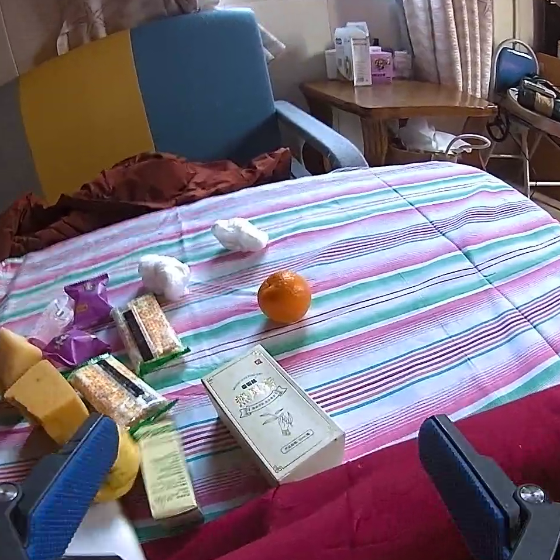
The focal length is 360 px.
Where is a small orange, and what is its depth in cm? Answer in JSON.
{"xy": [284, 295], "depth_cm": 32.4}
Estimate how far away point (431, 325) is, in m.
0.33
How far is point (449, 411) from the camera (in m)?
0.26
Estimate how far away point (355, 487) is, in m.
0.14
